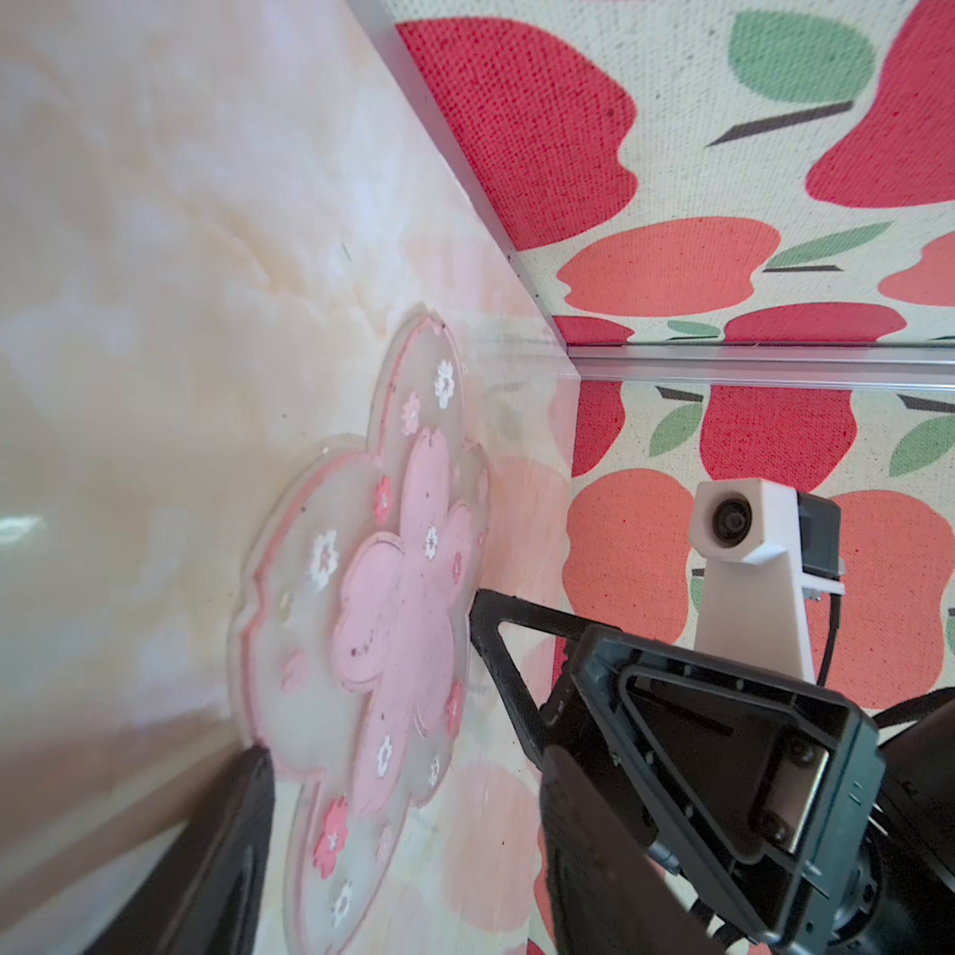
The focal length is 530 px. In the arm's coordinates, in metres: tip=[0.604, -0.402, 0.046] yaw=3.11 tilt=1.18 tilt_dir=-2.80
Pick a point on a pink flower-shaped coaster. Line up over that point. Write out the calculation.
Pink flower-shaped coaster: at (349, 638)
Going straight down, the gripper lands at: (280, 740)
Error right in the image: about 0.027 m
Error up in the image: about 0.009 m
Image right, in the arm's axes = (cos(yaw), sin(yaw)) = (cos(3.11), sin(3.11)) = (-1.000, 0.032)
Image up, in the arm's axes = (-sin(yaw), cos(yaw)) = (-0.032, -1.000)
Move = error right * image right + error up * image up = 0.027 * (-1.000, 0.032) + 0.009 * (-0.032, -1.000) = (-0.027, -0.008) m
Target = tip + move = (0.604, -0.402) + (-0.027, -0.008) = (0.577, -0.410) m
Length of the move = sqrt((-0.027)^2 + (-0.008)^2) = 0.028 m
Lined up already (within 0.02 m)? 0.028 >= 0.02, so no
